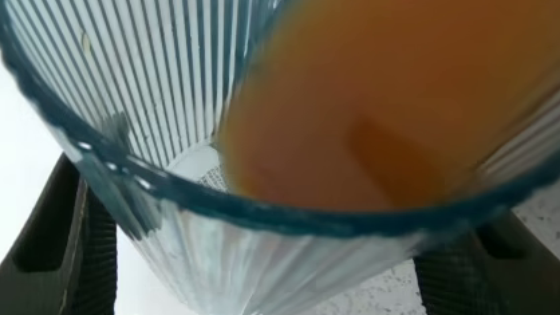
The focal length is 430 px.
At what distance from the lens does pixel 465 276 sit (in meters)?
0.087

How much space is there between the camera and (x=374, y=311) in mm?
318

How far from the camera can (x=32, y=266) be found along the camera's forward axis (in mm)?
74

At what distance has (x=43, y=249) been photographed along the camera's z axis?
0.077 metres

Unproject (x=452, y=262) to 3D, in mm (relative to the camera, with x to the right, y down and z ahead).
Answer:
(34, 21, 92)

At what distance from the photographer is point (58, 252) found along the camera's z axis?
0.078 m

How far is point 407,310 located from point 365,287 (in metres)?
0.039

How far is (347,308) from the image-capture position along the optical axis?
0.343m

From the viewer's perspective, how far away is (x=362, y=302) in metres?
0.329

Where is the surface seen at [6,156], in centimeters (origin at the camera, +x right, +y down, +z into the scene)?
(-24.7, -0.1, 36.1)

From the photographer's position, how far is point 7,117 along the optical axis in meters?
0.353

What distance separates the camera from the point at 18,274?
70 mm

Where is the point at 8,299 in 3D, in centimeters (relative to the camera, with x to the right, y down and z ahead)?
(-4.5, 2.4, 6.7)
